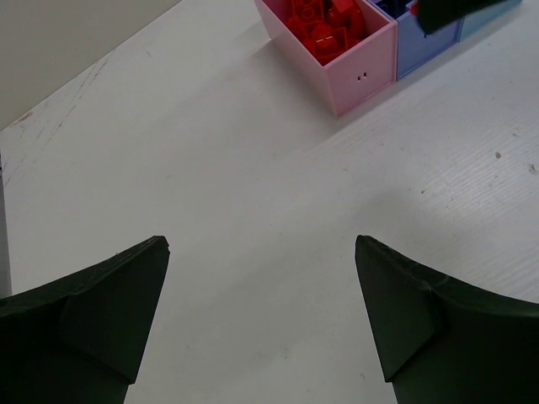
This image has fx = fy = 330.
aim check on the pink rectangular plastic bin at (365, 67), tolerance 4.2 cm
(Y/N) N
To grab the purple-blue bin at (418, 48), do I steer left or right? right
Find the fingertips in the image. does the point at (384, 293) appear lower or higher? lower
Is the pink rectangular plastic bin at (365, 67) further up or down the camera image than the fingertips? up
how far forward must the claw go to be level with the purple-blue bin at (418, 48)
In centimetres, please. about 24.1 cm
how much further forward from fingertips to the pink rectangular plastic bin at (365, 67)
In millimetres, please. about 215 mm
